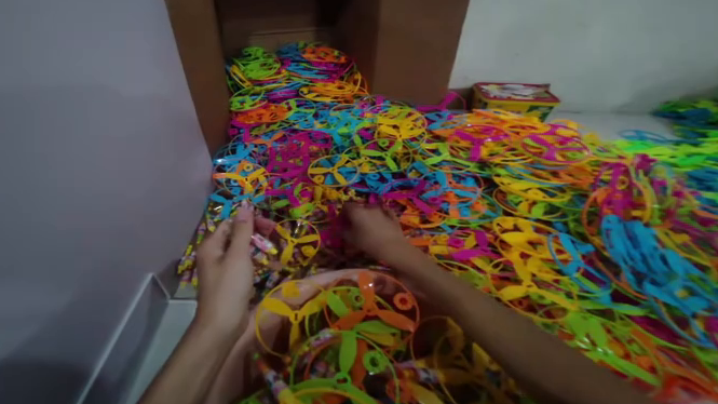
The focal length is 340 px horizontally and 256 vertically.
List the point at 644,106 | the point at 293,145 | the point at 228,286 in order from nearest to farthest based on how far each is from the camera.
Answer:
the point at 228,286, the point at 293,145, the point at 644,106

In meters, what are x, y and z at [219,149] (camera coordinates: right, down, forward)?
(-0.301, -0.144, 0.689)

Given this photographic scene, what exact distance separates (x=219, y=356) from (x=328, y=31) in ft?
3.29

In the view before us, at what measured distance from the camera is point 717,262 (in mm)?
678

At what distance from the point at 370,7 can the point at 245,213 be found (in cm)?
67.3

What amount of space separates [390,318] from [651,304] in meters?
0.34

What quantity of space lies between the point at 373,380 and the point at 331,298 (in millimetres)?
95

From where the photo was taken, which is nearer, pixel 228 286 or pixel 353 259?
pixel 228 286

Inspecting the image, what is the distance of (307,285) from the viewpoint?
17.02 inches

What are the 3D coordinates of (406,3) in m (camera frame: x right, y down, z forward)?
(0.098, -0.498, 0.597)

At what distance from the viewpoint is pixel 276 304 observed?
399mm

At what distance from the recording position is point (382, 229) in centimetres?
45.9

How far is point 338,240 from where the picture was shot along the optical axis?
0.58m

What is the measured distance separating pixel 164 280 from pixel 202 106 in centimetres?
40.2

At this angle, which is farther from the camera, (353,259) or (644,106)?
(644,106)

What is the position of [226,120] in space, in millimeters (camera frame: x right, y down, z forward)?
(-299, -240, 708)

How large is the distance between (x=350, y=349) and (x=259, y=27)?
1014 millimetres

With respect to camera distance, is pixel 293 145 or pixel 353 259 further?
pixel 293 145

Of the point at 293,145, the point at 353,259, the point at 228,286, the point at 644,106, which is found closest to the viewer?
the point at 228,286

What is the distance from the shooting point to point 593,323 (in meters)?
0.53

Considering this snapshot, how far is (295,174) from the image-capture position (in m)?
0.66

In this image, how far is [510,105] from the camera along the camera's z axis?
3.488 ft

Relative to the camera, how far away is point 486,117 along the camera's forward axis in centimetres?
73.9
